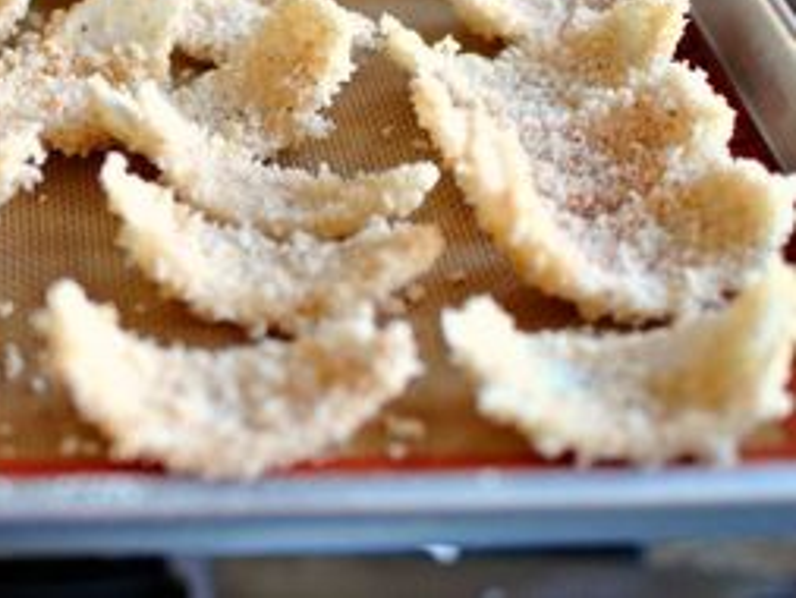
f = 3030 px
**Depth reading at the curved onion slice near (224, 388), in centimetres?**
63.6

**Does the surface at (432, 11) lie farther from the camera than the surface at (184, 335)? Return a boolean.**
true

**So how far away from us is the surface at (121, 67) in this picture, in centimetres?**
75.1

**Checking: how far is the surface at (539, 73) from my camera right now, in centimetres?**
75.0

